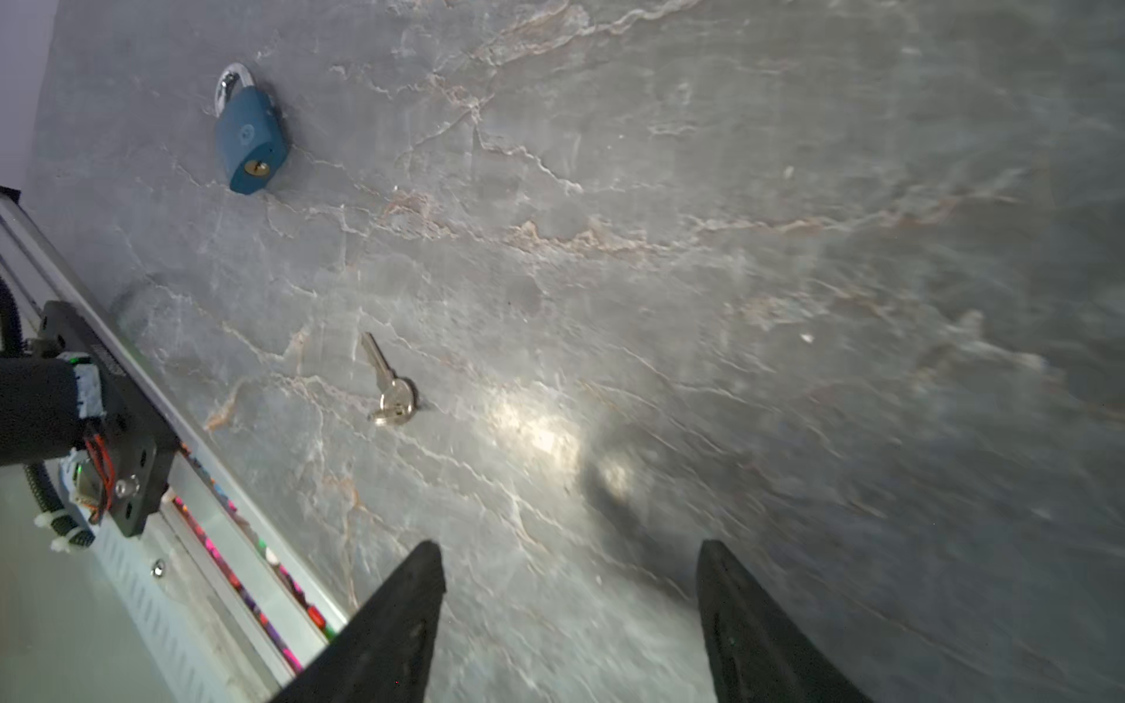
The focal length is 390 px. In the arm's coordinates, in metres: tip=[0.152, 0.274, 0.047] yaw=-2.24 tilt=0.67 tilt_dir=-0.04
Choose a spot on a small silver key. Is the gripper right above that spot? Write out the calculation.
Small silver key: at (396, 401)
Spot straight below the gripper: (613, 510)
Offset right in the image ≈ -0.094 m
Offset up in the image ≈ 0.030 m
Image right, in the arm's axes = (cos(yaw), sin(yaw)) = (cos(-2.24), sin(-2.24)) = (-0.620, -0.784)
Image up, in the arm's axes = (-sin(yaw), cos(yaw)) = (0.784, -0.620)
Move = offset right × image right + offset up × image up = -0.094 × (-0.620, -0.784) + 0.030 × (0.784, -0.620) = (0.082, 0.055) m
New position = tip + move = (0.152, 0.274) + (0.082, 0.055) = (0.234, 0.329) m
Distance to move = √(0.082² + 0.055²) = 0.099 m
Lined up (within 0.02 m)? 0.099 ≥ 0.02, so no
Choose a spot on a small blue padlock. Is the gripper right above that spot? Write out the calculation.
Small blue padlock: at (248, 130)
Spot straight below the gripper: (613, 510)
Offset right in the image ≈ -0.181 m
Offset up in the image ≈ 0.153 m
Image right, in the arm's axes = (cos(yaw), sin(yaw)) = (cos(-2.24), sin(-2.24)) = (-0.620, -0.784)
Image up, in the arm's axes = (-sin(yaw), cos(yaw)) = (0.784, -0.620)
Move = offset right × image right + offset up × image up = -0.181 × (-0.620, -0.784) + 0.153 × (0.784, -0.620) = (0.232, 0.047) m
New position = tip + move = (0.152, 0.274) + (0.232, 0.047) = (0.384, 0.321) m
Distance to move = √(0.232² + 0.047²) = 0.237 m
Lined up (within 0.02 m)? 0.237 ≥ 0.02, so no
